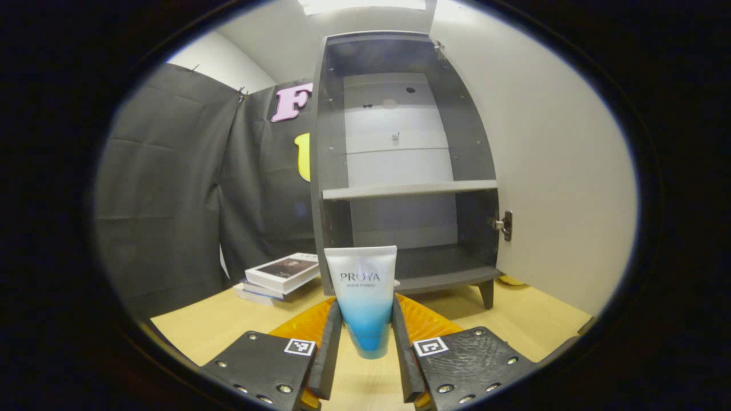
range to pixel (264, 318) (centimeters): 34.9
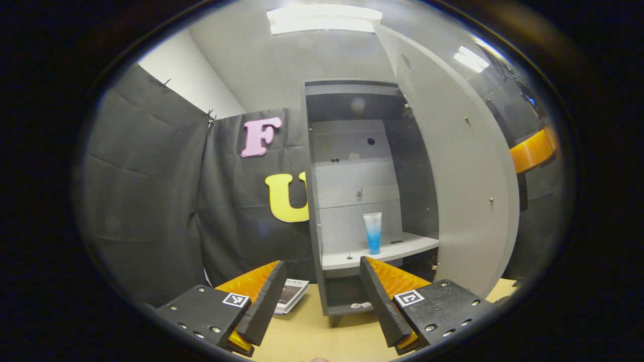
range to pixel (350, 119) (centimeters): 76.2
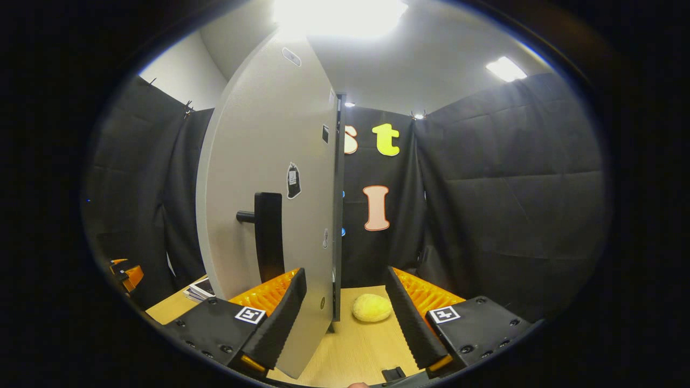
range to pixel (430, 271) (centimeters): 86.2
